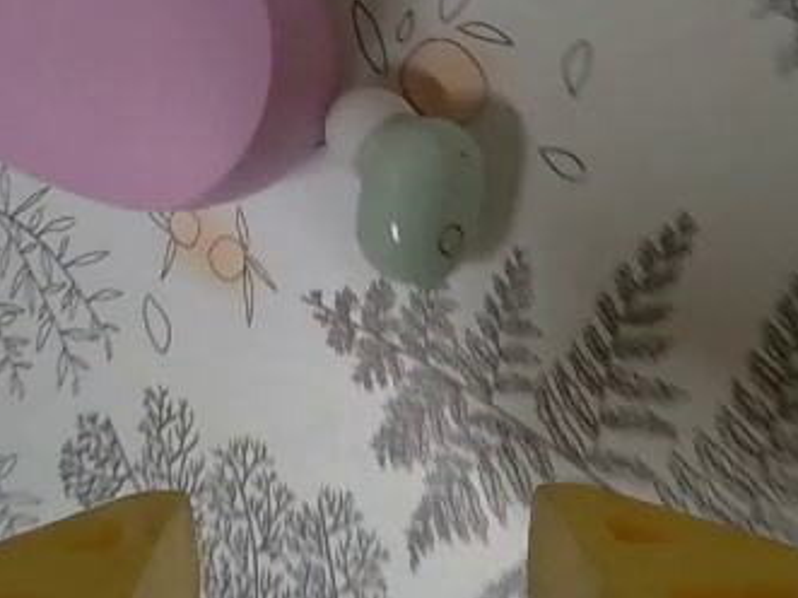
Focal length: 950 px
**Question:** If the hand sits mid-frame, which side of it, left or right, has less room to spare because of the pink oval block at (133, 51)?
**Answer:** left

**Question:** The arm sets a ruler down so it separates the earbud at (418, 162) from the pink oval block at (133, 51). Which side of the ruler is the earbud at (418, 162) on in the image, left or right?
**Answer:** right

